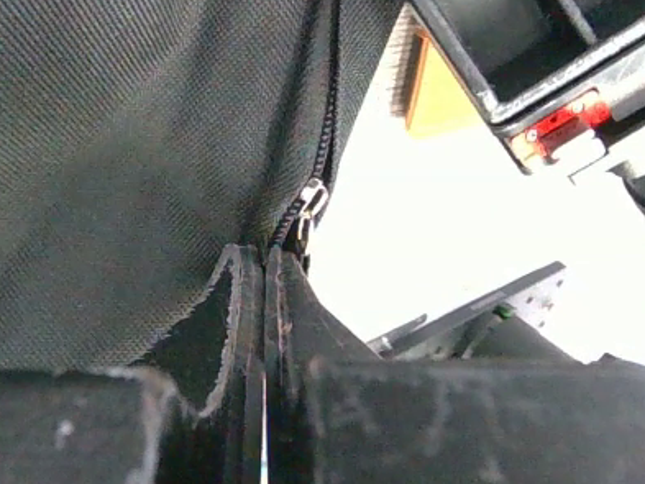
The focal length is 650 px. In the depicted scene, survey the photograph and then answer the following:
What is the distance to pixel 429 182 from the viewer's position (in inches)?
12.56

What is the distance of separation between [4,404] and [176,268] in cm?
16.6

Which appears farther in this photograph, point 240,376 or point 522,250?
point 522,250

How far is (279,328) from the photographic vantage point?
0.315 ft

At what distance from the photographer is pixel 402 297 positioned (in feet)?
1.185

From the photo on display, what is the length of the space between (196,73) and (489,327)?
1.028 feet

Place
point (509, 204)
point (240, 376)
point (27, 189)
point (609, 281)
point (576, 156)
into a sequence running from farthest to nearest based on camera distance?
point (609, 281)
point (509, 204)
point (27, 189)
point (576, 156)
point (240, 376)

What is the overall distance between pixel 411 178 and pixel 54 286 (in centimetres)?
17.8

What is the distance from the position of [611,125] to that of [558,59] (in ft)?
0.057

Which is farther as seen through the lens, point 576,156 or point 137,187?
point 137,187

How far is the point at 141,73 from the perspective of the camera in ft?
0.496

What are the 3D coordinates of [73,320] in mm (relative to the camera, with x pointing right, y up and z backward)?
(-74, -23, -189)

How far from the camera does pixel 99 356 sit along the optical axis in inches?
7.86

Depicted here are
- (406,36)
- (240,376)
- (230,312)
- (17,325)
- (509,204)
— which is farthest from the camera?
(509,204)

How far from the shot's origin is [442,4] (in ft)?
0.435

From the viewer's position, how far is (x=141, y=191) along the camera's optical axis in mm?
177

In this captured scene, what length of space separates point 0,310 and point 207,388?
5.00 inches

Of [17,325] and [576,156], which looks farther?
[17,325]

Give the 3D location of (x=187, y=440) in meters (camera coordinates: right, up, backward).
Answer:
(-0.009, -0.013, -0.043)

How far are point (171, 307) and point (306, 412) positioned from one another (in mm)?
171

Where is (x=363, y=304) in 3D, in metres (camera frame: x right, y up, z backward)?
(0.020, -0.032, -0.339)

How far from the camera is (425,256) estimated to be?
1.165 feet

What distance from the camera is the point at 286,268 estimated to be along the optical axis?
128 mm
